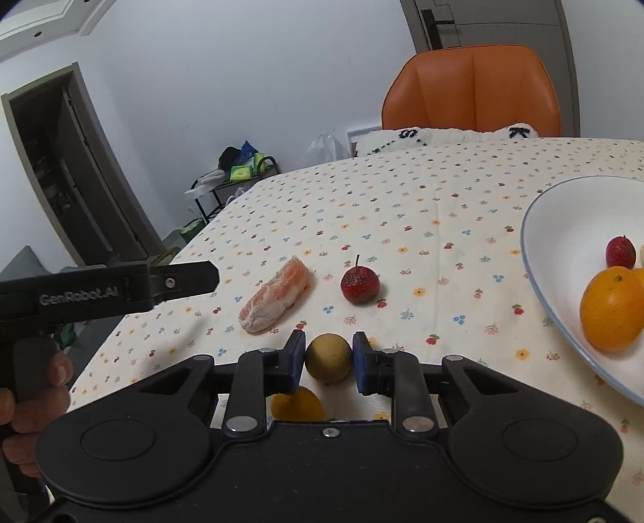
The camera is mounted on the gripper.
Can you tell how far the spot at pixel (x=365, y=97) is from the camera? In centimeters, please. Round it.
145 centimeters
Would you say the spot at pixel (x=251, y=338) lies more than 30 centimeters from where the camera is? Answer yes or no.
no
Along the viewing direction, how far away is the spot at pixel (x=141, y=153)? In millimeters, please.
2075 millimeters
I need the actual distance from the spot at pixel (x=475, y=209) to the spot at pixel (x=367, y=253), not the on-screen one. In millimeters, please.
109 millimeters
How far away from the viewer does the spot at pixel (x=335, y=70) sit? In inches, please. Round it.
55 inches
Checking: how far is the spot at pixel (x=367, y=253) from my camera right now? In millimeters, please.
246 millimeters
